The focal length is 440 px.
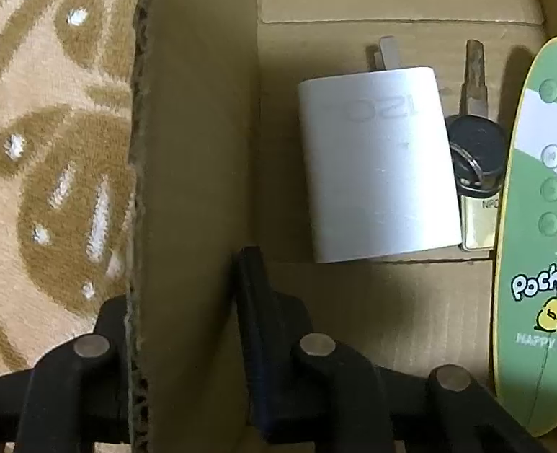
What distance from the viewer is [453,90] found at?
16.3cm

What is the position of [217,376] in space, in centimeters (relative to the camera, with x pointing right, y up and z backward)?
(-1.4, -3.8, -10.8)

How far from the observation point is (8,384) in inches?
2.71

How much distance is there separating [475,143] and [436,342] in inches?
2.88

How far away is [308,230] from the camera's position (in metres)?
0.16

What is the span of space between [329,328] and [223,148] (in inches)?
3.19

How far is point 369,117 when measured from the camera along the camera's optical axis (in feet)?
0.47

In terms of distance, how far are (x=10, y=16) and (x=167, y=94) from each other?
0.671 feet

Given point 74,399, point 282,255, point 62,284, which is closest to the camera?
point 74,399

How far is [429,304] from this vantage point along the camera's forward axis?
159mm

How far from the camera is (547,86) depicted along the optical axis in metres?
0.13

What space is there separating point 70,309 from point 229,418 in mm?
103

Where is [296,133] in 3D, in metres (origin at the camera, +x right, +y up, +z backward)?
(0.007, 0.035, -0.167)

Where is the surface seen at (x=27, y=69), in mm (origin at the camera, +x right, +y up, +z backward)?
(-129, 79, -194)

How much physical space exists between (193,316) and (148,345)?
0.02 metres

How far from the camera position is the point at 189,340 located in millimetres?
88

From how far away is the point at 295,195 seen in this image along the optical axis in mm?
165

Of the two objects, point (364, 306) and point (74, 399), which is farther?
point (364, 306)

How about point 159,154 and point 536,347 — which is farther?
point 536,347

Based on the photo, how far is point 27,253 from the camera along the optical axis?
187 millimetres

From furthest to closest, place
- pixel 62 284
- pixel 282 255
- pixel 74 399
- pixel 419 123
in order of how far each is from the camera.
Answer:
pixel 62 284, pixel 282 255, pixel 419 123, pixel 74 399

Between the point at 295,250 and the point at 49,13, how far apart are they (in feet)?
0.59

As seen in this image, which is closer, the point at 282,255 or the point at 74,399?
the point at 74,399
